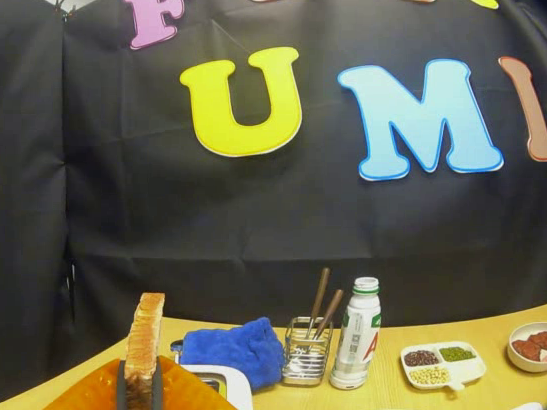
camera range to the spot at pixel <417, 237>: 26.6 in
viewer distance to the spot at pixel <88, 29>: 36.1 in
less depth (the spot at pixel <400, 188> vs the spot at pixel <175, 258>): the spot at pixel <400, 188>
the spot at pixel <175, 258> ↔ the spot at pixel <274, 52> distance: 26.3 in
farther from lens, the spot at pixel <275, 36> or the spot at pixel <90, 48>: the spot at pixel <90, 48>
